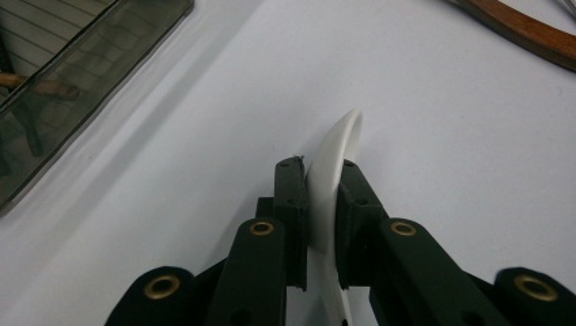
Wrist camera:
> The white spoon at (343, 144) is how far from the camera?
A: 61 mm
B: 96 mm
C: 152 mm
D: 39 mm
B
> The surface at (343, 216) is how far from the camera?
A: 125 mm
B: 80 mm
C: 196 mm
B
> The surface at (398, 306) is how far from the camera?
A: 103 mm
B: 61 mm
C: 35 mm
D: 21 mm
B
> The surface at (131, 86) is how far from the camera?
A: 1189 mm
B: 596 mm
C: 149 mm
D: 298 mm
C
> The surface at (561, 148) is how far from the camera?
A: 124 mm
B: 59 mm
A
